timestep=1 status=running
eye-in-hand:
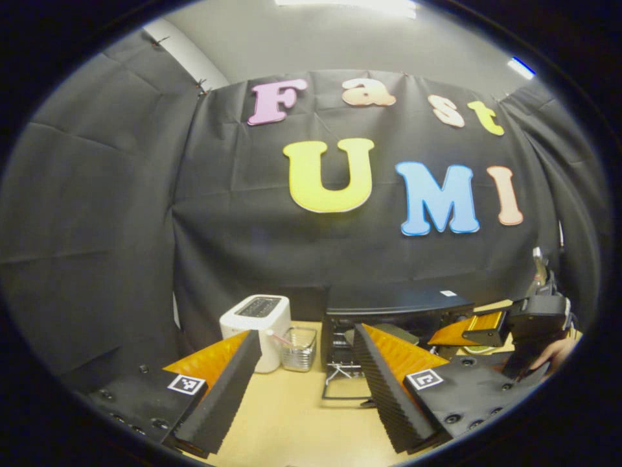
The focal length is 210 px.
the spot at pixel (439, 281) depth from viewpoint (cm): 66.4
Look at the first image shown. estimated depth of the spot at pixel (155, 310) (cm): 57.3
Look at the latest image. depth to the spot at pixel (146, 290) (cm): 55.5
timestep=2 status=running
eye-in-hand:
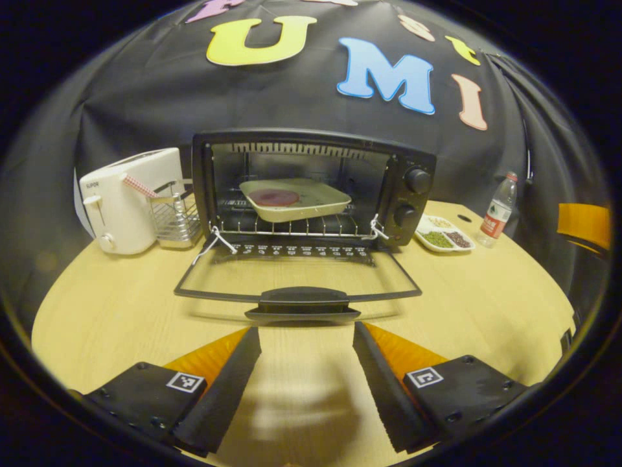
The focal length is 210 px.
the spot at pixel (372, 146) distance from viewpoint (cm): 24.6
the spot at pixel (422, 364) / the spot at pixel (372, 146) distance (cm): 27.0
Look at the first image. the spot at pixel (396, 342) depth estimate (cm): 10.7
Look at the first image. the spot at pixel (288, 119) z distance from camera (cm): 81.1
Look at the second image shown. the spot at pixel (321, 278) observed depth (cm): 28.7
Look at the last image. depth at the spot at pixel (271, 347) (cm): 18.2
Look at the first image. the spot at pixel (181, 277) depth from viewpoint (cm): 77.1
